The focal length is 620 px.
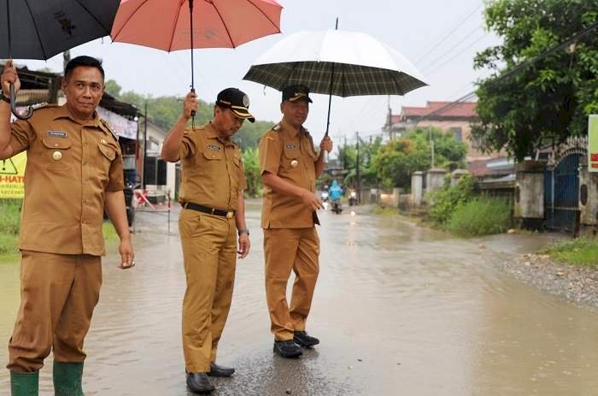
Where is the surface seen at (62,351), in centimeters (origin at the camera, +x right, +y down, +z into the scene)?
(-116, 75, 304)

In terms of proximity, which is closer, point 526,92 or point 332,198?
point 526,92

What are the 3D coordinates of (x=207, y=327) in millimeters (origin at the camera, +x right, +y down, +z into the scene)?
(-557, 782, 3752)

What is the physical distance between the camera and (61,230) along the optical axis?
9.50 feet

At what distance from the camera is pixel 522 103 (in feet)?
44.7

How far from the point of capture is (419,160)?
34.0 m

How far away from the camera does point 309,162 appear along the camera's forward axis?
4.71m

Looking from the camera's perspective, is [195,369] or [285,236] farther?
[285,236]

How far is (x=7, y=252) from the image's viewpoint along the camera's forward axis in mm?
9227

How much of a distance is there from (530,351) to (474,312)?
4.72ft

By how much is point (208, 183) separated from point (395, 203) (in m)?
28.0

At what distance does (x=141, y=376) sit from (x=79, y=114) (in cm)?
182

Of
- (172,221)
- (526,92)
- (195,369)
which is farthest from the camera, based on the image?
(172,221)

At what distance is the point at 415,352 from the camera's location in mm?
4641

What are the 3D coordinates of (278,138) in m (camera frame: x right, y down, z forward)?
(-0.15, -0.43, 4.49)

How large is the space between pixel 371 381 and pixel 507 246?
9142 millimetres

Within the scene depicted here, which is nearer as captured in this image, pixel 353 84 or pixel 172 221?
pixel 353 84

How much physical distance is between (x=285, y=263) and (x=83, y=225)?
1807 millimetres

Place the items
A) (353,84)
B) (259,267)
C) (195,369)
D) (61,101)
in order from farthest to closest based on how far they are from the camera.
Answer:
(61,101) > (259,267) > (353,84) > (195,369)

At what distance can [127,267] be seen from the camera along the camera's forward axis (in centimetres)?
322

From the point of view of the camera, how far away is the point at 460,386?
388cm

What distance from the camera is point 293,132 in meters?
4.59

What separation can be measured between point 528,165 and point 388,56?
1151 cm
